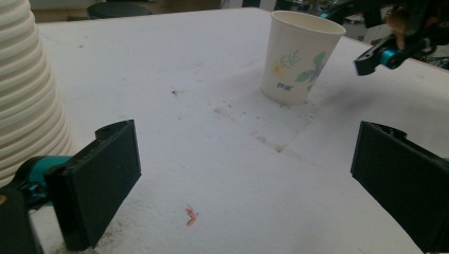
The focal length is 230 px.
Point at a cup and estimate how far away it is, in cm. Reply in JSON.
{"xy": [306, 35], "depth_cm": 20.0}
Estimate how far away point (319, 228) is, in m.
0.141
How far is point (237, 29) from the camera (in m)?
0.460
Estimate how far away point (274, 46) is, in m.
0.224
